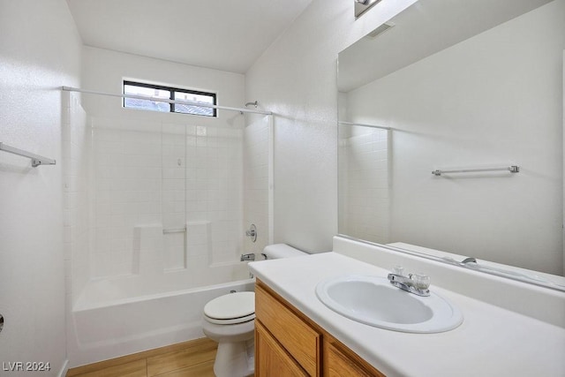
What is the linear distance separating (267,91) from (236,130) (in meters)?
0.75

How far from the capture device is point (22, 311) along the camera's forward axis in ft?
3.99

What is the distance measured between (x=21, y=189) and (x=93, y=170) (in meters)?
1.53

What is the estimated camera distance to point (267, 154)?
2.63 m

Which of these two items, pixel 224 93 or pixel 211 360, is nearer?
pixel 211 360

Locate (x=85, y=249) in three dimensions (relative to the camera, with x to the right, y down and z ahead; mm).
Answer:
(-1715, 529, 2396)

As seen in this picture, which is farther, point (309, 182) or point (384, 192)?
point (309, 182)

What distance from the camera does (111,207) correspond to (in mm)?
2730

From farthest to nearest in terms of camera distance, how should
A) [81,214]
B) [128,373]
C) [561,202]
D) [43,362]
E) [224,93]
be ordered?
[224,93] → [81,214] → [128,373] → [43,362] → [561,202]

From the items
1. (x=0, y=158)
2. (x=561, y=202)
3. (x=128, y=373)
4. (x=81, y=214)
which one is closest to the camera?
(x=561, y=202)

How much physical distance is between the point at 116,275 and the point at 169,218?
723mm

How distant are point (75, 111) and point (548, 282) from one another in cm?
284

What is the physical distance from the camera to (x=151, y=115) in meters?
2.92

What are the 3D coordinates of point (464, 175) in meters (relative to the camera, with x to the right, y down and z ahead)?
(0.67, -0.05, 1.01)

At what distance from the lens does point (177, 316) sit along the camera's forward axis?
2086 millimetres

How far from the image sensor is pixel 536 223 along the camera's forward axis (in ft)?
2.72

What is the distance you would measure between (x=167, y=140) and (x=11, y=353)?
2.20 metres

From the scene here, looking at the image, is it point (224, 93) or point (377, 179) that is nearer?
point (377, 179)

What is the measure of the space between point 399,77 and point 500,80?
17.9 inches

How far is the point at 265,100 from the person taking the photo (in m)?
2.75

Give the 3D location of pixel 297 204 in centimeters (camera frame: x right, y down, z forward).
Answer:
(12, 13, 219)

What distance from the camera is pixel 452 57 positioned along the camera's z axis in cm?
105

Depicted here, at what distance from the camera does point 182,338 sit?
2.10 m
